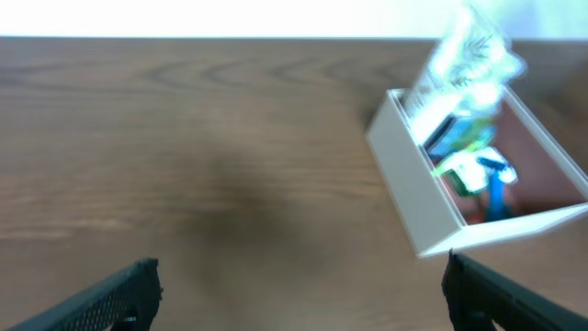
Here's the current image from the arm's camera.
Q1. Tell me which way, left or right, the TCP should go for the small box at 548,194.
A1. right

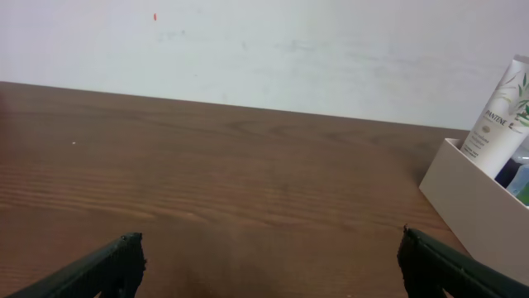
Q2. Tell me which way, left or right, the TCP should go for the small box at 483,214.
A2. right

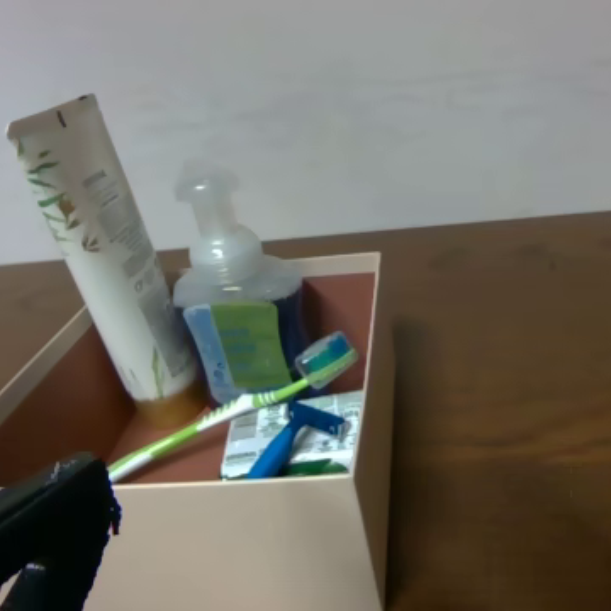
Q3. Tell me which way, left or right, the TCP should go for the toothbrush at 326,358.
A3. left

